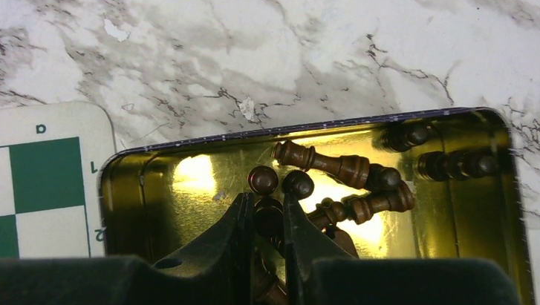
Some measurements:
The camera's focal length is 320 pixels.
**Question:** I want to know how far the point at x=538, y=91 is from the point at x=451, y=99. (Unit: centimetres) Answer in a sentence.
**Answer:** As the crow flies, the point at x=538, y=91 to the point at x=451, y=99 is 5.6 cm.

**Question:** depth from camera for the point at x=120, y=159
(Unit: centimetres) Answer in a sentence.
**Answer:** The point at x=120, y=159 lies at roughly 12.7 cm from the camera.

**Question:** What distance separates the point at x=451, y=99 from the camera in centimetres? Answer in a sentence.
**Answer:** From where the picture was taken, the point at x=451, y=99 is about 18.9 cm away.

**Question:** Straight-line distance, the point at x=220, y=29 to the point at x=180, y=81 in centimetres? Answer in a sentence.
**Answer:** The straight-line distance between the point at x=220, y=29 and the point at x=180, y=81 is 3.8 cm.

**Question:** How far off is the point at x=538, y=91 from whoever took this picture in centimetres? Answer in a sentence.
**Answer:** The depth of the point at x=538, y=91 is 19.1 cm.

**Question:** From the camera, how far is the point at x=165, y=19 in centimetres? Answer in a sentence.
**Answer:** The scene depth at the point at x=165, y=19 is 18.6 cm.

